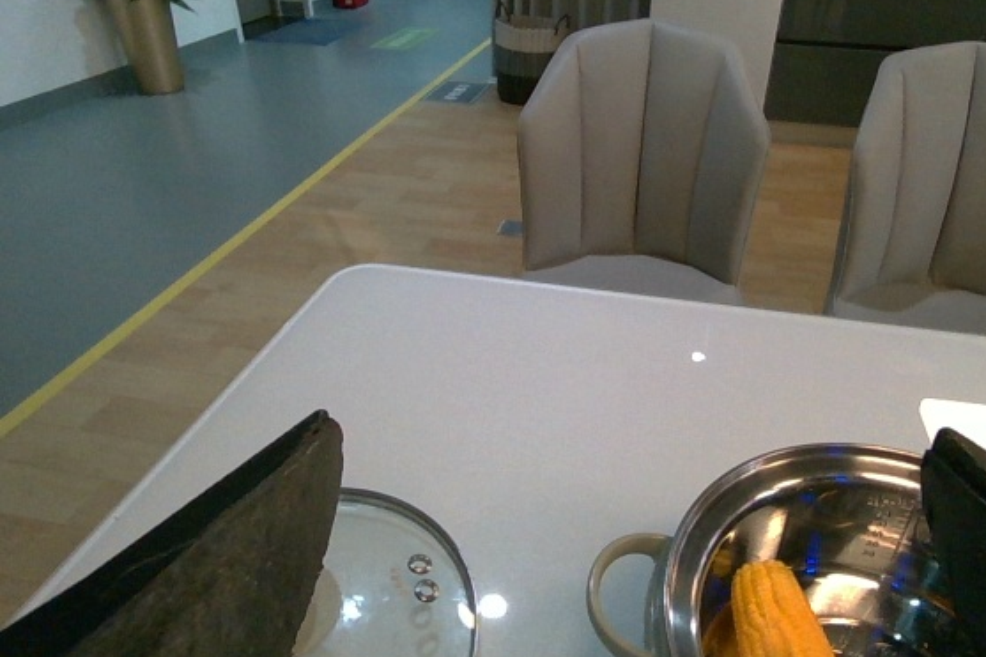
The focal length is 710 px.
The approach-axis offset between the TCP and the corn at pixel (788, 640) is 5.1 inches.
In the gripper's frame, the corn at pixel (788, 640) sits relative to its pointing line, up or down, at 9.5 inches down.
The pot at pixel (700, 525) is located 11.4 inches from the end effector's fingertips.
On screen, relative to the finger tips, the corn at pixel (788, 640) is lower.
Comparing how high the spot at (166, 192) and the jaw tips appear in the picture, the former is higher.
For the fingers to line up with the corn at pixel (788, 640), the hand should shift 3.9 inches to the right.
